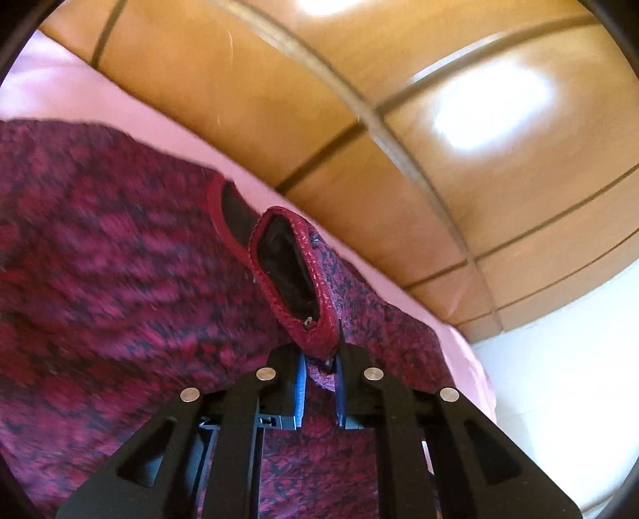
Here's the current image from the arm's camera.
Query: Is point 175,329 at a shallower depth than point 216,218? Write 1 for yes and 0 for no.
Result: 1
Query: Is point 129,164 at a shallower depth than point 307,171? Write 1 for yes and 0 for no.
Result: 1
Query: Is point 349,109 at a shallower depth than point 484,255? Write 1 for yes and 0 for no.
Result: 1
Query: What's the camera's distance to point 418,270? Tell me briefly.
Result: The camera is 51.4 cm from point 418,270.
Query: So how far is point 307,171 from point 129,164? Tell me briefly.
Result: 24.2 cm or so.
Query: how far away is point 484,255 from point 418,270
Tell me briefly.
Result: My estimate is 16.3 cm.
